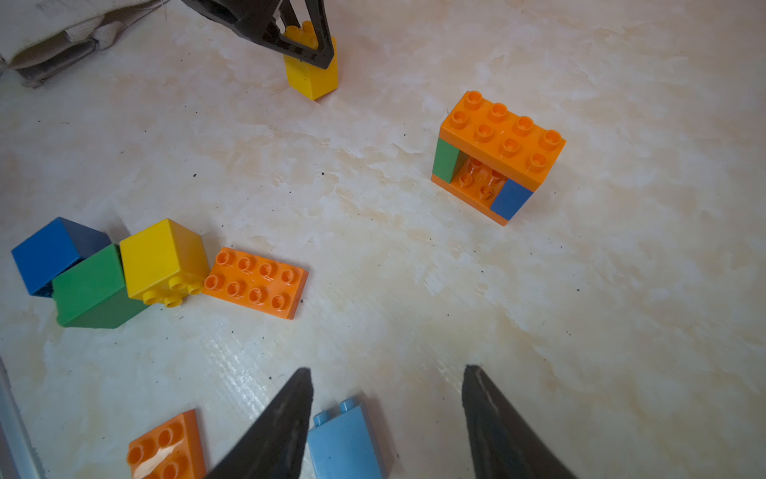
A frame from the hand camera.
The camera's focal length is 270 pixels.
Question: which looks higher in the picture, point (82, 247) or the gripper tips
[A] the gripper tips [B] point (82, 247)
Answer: B

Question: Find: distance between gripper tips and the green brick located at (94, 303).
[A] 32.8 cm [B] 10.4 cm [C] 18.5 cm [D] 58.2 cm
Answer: C

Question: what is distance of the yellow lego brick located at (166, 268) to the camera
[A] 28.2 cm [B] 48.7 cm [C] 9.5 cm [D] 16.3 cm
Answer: D

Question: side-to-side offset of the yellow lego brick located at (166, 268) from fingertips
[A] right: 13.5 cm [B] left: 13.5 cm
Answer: B

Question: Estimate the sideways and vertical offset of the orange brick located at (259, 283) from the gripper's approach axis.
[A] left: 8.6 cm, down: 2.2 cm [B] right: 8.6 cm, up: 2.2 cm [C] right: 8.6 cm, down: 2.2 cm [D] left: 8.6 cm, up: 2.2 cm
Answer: A

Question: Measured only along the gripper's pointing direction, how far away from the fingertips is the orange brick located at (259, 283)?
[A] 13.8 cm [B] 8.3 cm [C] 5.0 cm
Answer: B

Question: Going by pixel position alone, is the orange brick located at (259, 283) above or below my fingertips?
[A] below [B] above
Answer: B

